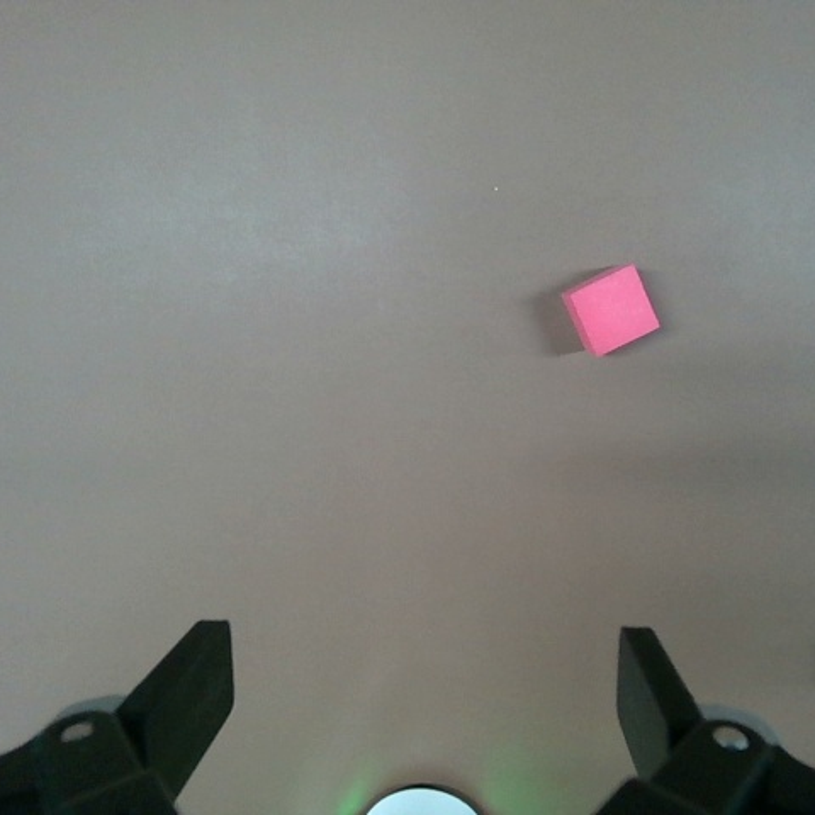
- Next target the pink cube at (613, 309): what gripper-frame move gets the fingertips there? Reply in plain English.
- It needs 5.3 inches right, 4.6 inches up and 16.0 inches forward.
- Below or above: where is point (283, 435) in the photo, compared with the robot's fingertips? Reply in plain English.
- In the photo, point (283, 435) is above the robot's fingertips.
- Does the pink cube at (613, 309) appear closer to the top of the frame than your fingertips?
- Yes.
